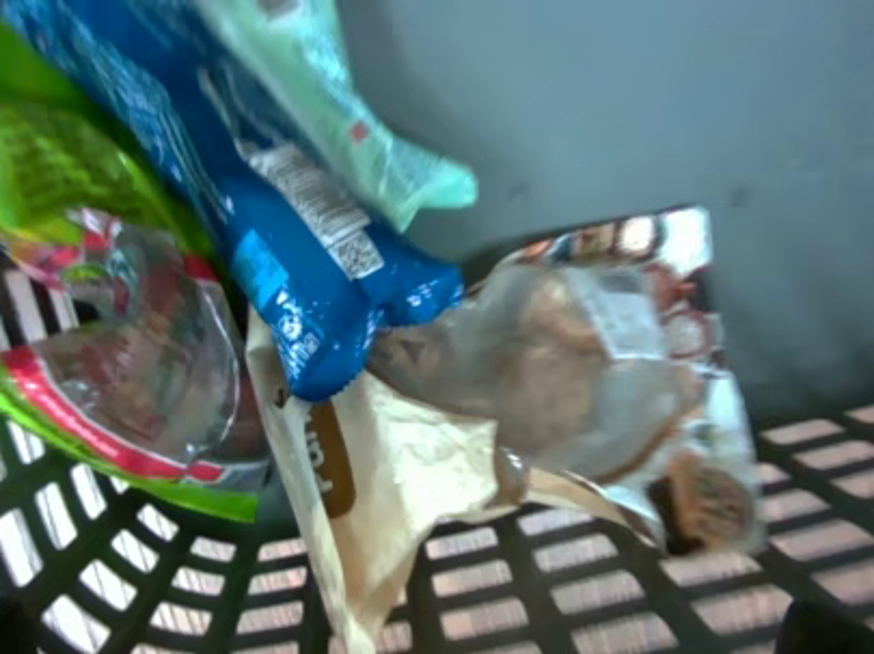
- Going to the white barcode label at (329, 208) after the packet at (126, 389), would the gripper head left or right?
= right
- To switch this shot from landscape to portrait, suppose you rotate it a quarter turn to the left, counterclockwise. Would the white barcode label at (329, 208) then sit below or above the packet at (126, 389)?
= above
